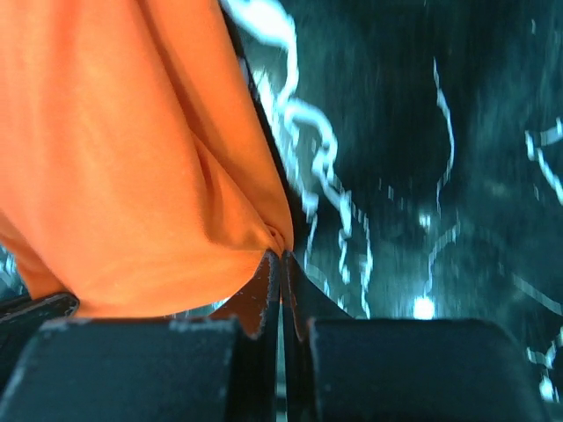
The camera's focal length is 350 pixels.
1. How much further from the camera does pixel (539, 277) appear to be than pixel (350, 332) (cm)?
roughly 9.8 centimetres
2. How much further from the camera does pixel (287, 227) appear to be than pixel (452, 177) (cm)?
roughly 2.2 centimetres
3. So how far away from us is pixel (40, 134) in this picture (cm)?
roughly 15.5 centimetres
4. From this vantage point, how far off is pixel (18, 166) (cm)?
roughly 16.8 centimetres
5. Work out how far pixel (69, 255) is from the camera's viewpoint. (in cm)
roughly 17.8 centimetres
